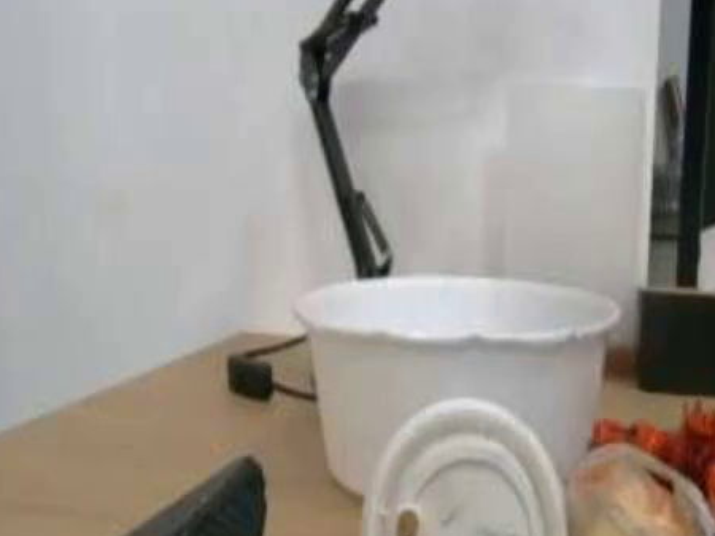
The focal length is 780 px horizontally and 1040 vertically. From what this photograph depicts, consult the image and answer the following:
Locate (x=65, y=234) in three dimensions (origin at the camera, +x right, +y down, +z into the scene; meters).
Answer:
(-0.354, -0.026, 1.070)

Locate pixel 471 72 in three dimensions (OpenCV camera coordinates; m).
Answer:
(0.129, -0.161, 0.875)

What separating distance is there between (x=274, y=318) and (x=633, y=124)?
1.516 ft

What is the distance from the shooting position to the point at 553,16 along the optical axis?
0.841 meters

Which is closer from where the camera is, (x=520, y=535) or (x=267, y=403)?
(x=520, y=535)

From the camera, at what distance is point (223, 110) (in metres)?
0.985

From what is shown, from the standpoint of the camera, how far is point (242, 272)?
995 millimetres

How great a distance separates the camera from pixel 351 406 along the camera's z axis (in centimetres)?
47.8

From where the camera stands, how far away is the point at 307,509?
497 mm

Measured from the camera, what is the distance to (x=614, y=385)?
2.484 ft

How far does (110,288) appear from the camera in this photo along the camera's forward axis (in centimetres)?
105.7

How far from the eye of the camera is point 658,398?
2.320 ft

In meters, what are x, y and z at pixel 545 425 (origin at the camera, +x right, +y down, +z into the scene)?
(0.114, 0.071, 0.453)

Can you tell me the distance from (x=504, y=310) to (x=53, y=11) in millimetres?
677

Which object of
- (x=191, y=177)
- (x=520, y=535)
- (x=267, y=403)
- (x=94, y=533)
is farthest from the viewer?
(x=191, y=177)

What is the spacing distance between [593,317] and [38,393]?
803 mm

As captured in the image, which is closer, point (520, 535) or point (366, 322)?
point (520, 535)

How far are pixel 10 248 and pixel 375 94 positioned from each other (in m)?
0.509

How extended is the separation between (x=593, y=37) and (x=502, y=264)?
20.9cm

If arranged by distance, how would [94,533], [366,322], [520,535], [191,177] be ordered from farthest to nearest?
1. [191,177]
2. [366,322]
3. [94,533]
4. [520,535]

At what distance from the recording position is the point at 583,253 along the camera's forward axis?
805 mm

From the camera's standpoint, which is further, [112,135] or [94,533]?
[112,135]

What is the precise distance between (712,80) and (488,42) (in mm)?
284
